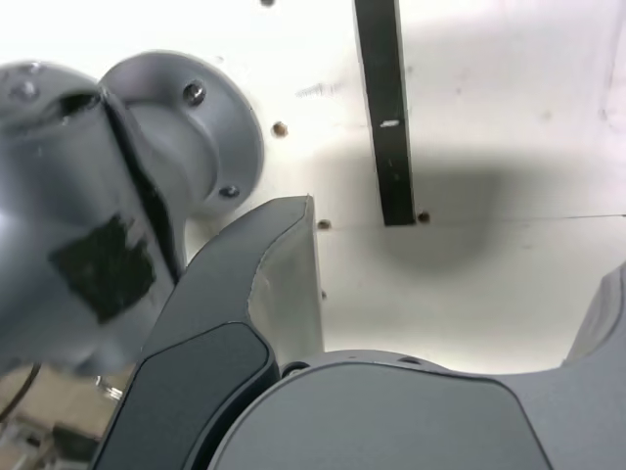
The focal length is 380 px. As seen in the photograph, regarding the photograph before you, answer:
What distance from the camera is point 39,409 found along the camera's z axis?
164.6cm

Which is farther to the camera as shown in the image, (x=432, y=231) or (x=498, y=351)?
(x=498, y=351)

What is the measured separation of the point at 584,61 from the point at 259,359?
0.655 ft

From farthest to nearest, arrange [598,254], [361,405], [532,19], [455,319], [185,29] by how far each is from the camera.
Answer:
1. [455,319]
2. [598,254]
3. [185,29]
4. [532,19]
5. [361,405]

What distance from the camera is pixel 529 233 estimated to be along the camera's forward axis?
0.760 feet

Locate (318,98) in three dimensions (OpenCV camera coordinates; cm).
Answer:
(0.5, -7.4, 20.7)

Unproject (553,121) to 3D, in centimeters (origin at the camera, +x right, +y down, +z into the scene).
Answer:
(12.3, -5.7, 19.2)

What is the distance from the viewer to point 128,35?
20.6 centimetres

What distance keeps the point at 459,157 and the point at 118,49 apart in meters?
0.200

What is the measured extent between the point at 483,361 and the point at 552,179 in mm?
167

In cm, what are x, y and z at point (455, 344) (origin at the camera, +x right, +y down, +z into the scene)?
(11.6, 8.6, 30.3)

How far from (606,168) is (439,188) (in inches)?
3.33

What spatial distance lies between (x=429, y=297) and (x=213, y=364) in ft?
0.775

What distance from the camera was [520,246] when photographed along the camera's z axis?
238 millimetres

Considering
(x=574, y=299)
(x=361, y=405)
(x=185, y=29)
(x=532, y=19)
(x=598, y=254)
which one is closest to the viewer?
(x=361, y=405)

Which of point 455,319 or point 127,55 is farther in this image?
point 455,319

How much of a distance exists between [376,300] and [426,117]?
14.2cm

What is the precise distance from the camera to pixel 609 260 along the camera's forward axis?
232 mm

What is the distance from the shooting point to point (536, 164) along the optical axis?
0.676ft

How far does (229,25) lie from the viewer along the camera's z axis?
19.4 cm

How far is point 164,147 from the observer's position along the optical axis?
0.187 m

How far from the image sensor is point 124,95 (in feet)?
0.695

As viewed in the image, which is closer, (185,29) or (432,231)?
(185,29)
